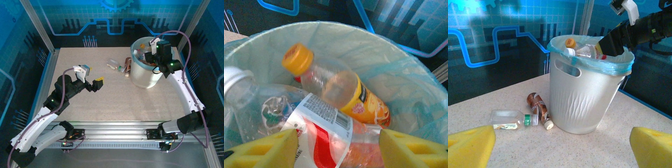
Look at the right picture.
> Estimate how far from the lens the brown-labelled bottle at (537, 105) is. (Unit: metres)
0.540 m
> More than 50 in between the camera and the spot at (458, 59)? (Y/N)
N
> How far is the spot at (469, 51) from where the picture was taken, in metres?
0.513 m
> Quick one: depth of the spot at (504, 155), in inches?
16.2 in
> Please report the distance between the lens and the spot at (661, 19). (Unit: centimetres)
27.1 cm
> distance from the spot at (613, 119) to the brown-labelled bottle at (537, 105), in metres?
0.340 m
